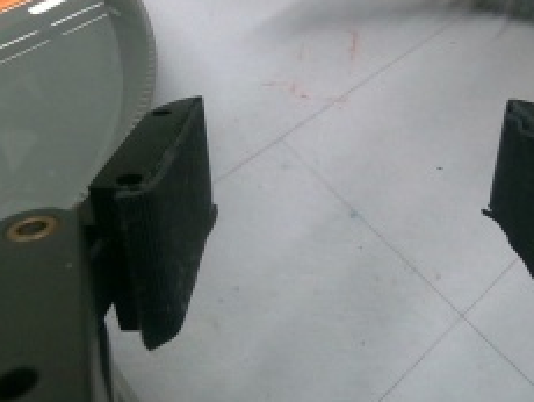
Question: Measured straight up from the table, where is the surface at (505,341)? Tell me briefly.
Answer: It's 0.0 centimeters up.

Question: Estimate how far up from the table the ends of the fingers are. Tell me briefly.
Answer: The tips are 7.1 centimeters up.

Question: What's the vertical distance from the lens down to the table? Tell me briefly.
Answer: The camera is at 16.1 centimeters.

